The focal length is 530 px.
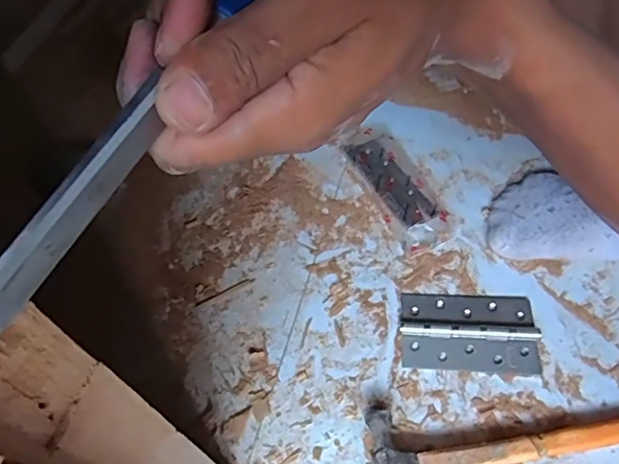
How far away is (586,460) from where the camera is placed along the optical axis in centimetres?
44.5

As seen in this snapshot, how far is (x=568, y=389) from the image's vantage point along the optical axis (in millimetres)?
478

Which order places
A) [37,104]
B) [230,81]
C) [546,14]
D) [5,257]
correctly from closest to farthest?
[5,257]
[230,81]
[546,14]
[37,104]

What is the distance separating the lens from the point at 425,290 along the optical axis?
535 millimetres

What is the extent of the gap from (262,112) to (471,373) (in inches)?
15.59

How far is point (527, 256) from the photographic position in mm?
538

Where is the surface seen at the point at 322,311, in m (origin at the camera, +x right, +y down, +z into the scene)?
(0.013, 0.079, 0.528)

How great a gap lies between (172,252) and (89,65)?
1.189 ft

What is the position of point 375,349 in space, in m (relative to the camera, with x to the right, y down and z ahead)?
(0.062, 0.112, 0.504)

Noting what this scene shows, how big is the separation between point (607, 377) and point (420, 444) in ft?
0.606

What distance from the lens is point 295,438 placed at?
0.464 m

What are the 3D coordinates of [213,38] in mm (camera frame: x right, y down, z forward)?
(-29, -59, 162)

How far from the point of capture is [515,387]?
18.92 inches

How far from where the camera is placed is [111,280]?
1.827 ft

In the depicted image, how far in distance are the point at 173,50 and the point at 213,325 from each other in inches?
15.39

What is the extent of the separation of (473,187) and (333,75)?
462 millimetres

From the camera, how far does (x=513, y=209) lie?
55.7 cm

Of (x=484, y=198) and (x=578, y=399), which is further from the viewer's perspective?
(x=484, y=198)

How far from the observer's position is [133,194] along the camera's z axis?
2.046 ft

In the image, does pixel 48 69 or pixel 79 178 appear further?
pixel 48 69

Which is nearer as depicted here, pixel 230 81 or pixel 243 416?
pixel 230 81

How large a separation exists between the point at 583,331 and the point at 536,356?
0.059m

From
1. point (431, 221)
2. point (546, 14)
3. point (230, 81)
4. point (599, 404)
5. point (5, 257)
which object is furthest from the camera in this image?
point (431, 221)
